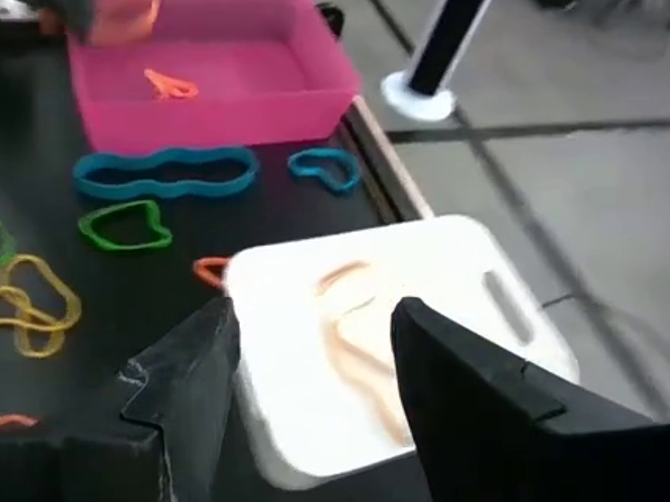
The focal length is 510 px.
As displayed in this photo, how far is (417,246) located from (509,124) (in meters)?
1.996

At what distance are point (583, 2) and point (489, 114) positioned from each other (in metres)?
1.254

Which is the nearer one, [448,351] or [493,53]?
[448,351]

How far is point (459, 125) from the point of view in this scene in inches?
82.21

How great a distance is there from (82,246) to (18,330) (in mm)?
80

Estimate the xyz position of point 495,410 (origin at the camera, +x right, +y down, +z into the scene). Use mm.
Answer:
(21, 21, 70)

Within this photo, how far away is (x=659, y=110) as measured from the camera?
8.397 feet

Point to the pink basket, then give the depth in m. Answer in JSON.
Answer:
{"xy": [207, 61], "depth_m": 0.542}

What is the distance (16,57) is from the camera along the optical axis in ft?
1.556

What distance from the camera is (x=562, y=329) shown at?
1.598 metres

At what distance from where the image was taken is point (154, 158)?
0.433 metres

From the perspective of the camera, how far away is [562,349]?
0.339m

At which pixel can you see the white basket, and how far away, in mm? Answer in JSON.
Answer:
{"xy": [379, 343], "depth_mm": 387}

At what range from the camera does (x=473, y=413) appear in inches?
2.97

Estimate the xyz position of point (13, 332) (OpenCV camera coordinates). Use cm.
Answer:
(-21.6, 5.5, 32.0)

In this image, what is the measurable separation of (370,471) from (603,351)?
4.825ft

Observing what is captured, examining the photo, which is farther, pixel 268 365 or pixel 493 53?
pixel 493 53

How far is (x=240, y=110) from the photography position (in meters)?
0.437

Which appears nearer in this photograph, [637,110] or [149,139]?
[149,139]
